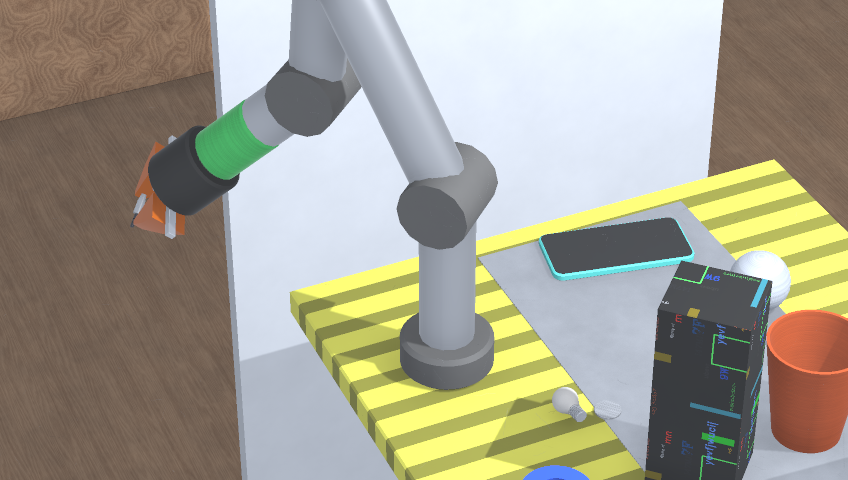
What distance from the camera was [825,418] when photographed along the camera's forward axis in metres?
1.942

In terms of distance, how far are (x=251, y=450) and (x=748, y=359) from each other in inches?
31.04

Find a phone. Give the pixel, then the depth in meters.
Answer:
(615, 248), 2.200 meters

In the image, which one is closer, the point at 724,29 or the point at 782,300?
the point at 782,300

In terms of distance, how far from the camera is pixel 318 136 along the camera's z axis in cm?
225.3

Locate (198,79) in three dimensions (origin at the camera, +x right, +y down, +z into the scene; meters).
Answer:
(-0.378, -0.269, 3.755)

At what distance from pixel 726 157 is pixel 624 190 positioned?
3.699 ft

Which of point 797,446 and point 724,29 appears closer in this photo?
point 797,446

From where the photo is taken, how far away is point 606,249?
7.213 feet

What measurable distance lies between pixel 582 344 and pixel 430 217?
0.243 metres

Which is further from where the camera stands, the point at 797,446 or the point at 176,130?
the point at 176,130

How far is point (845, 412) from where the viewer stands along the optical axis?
1.953 metres

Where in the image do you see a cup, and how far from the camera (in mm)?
[802, 392], 1922 mm

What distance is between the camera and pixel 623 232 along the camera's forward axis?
7.286 ft

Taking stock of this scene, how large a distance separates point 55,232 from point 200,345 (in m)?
0.363

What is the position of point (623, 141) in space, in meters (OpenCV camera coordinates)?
(0.216, -0.107, 2.432)

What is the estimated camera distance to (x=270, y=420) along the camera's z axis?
2444 millimetres

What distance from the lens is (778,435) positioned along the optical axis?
1980mm

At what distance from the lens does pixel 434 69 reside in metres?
2.268
